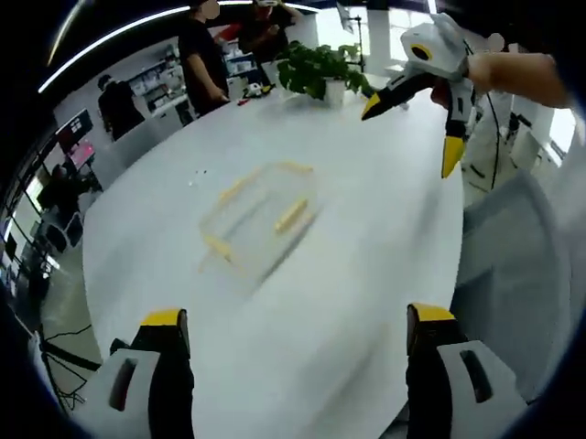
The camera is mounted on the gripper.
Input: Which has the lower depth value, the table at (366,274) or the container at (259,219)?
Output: table
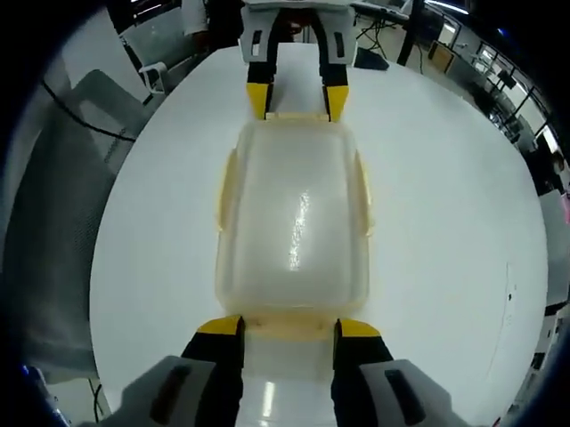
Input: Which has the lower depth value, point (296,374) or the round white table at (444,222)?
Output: point (296,374)
